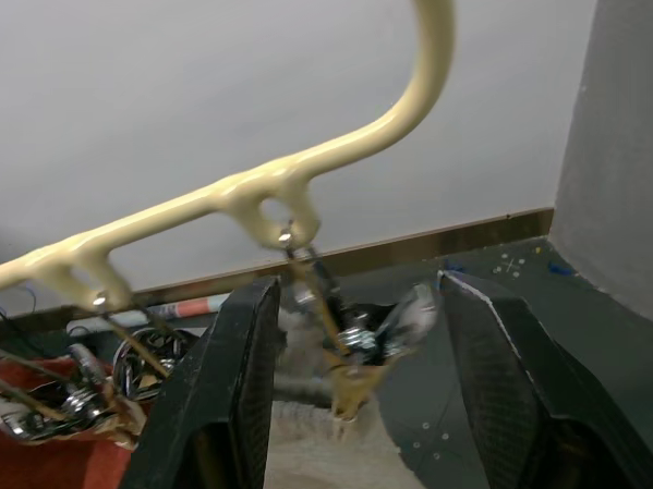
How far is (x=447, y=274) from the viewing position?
104mm

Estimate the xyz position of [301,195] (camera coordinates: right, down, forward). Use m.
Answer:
(-0.007, -0.013, 0.117)

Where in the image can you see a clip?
(338, 346)

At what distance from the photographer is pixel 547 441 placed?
0.06 metres

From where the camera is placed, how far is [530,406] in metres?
0.07

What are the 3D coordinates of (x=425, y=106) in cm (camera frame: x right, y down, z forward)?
(2.4, -3.4, 10.4)

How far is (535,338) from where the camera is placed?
72 mm

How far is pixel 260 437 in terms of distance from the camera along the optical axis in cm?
7.5

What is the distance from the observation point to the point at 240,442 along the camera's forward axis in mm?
63

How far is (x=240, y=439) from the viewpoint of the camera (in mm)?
63

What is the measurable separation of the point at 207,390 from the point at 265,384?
0.02 metres

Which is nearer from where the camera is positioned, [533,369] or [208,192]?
[533,369]

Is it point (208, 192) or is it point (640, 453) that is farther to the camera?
point (208, 192)

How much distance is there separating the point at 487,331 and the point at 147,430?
0.06 metres

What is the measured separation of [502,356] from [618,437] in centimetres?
1.9

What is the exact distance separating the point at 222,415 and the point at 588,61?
0.93m

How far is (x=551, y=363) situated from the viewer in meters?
0.07
